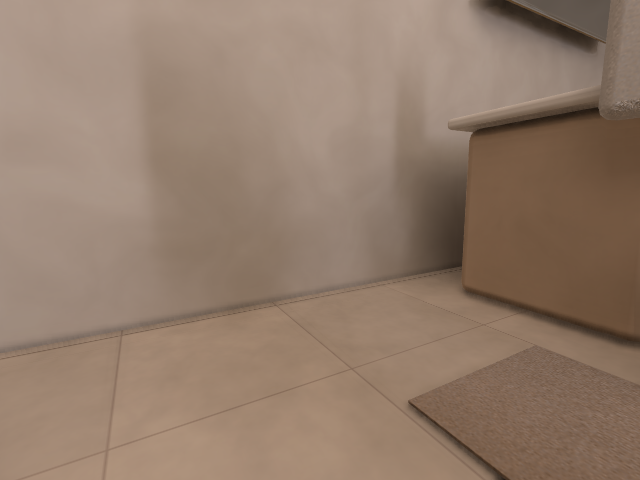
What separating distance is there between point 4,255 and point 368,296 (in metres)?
1.37

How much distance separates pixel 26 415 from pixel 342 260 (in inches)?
49.16

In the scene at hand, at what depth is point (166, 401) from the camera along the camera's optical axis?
80.4cm

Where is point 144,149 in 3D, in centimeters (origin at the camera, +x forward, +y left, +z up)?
(117.8, 63.9, 32.9)

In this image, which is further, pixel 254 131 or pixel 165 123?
pixel 254 131

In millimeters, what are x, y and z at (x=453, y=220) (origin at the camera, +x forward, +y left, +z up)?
(2032, -838, 122)

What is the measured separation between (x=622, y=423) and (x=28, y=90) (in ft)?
5.92

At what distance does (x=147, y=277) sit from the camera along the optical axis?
1.24 m

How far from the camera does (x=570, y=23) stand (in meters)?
2.10

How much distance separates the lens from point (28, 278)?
1.07 meters

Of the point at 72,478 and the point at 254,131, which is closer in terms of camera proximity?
the point at 72,478

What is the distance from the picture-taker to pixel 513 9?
6.709 feet

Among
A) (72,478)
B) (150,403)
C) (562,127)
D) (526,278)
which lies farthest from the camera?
(526,278)

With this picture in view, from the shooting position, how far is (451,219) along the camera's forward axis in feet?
6.63

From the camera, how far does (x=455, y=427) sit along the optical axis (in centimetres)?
68.7

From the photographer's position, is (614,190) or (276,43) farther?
(276,43)

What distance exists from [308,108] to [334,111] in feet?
0.45

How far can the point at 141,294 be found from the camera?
1.24 m

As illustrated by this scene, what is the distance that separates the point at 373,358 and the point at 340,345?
0.423ft

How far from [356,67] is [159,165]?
3.322ft

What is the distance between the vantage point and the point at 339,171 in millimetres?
1586

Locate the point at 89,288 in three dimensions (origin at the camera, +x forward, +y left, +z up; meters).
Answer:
(1.152, 0.821, -0.173)

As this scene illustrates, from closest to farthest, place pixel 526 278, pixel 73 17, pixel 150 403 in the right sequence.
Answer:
pixel 150 403 < pixel 73 17 < pixel 526 278
